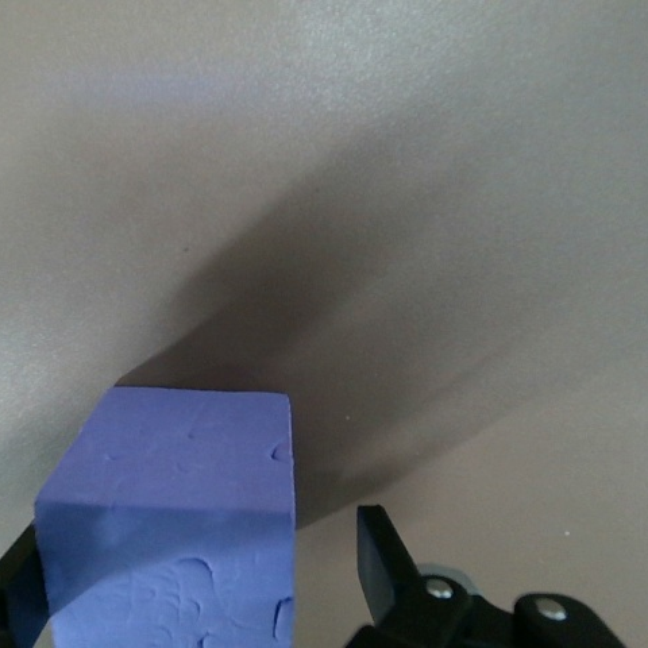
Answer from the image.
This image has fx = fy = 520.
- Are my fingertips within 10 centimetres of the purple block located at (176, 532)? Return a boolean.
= true
